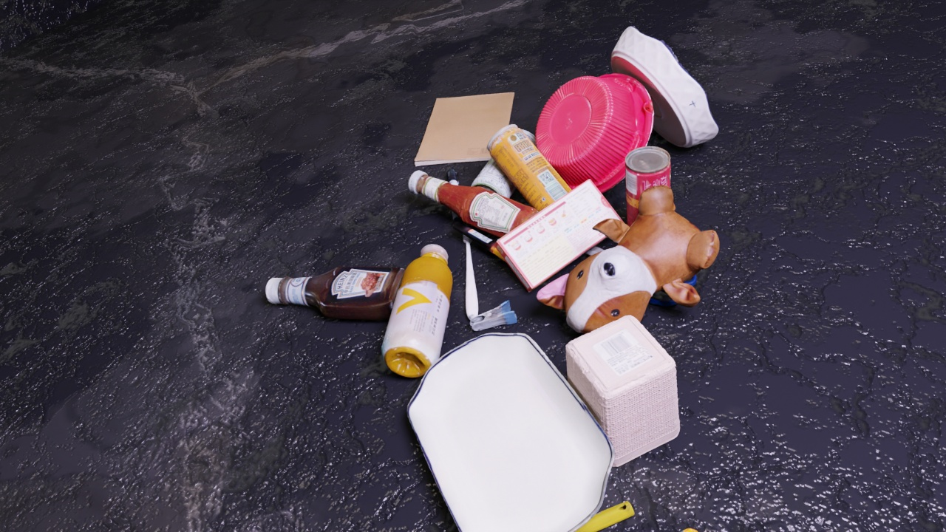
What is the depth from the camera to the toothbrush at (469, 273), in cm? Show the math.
Edges: (468, 237), (470, 320)
Physical size across the view ~ 11.2 cm
Size in the image = sqrt((470 - 468)**2 + (320 - 237)**2) = 83 px
Focal length ~ 680 px
Depth = focal length * physical size / size in the image = 680 * 11.2 / 83 = 91.8 cm
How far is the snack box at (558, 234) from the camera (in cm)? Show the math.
Edges: (509, 266), (605, 198)
Physical size across the view ~ 15.3 cm
Size in the image = sqrt((605 - 509)**2 + (266 - 198)**2) = 118 px
Depth = focal length * physical size / size in the image = 680 * 15.3 / 118 = 88.2 cm
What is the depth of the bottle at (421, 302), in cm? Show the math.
Edges: (437, 244), (405, 377)
Physical size across the view ~ 16.9 cm
Size in the image = sqrt((437 - 405)**2 + (377 - 244)**2) = 137 px
Depth = focal length * physical size / size in the image = 680 * 16.9 / 137 = 83.9 cm
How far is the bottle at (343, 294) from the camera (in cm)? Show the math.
Edges: (265, 292), (396, 294)
Physical size across the view ~ 17.6 cm
Size in the image = sqrt((396 - 265)**2 + (294 - 292)**2) = 131 px
Depth = focal length * physical size / size in the image = 680 * 17.6 / 131 = 91.4 cm
